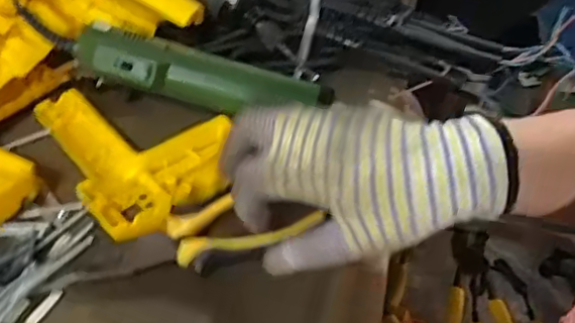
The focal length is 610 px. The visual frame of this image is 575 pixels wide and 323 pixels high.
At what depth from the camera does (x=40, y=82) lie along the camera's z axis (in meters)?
0.488

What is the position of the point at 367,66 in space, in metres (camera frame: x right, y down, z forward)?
(0.068, -0.081, 0.521)

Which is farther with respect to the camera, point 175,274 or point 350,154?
point 175,274

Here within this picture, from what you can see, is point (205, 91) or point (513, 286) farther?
point (513, 286)

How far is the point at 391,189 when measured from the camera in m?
0.328

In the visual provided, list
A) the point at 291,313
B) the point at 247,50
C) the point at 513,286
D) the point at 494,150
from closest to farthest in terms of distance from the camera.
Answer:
the point at 494,150 < the point at 291,313 < the point at 247,50 < the point at 513,286

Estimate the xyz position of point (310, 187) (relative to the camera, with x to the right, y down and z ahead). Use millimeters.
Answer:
(12, 14, 335)

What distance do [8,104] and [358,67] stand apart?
0.929 ft

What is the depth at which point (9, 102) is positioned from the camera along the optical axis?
474 millimetres

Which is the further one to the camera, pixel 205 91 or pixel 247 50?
pixel 247 50

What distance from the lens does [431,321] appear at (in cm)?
118.9

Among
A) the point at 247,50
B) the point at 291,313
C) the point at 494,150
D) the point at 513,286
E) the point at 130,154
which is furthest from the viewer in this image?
the point at 513,286

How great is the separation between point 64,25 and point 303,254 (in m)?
0.247

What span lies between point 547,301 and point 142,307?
40.75 inches

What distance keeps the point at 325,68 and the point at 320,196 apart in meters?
0.210

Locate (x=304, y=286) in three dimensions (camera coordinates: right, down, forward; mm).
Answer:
(10, 74, 365)

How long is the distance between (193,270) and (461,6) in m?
0.808

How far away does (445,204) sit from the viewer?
0.329 meters

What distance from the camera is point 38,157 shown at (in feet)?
1.469

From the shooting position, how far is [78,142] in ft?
1.447

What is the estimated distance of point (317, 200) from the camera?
337 mm

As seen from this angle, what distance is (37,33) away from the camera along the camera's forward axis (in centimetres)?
42.4

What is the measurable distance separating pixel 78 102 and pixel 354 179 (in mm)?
240
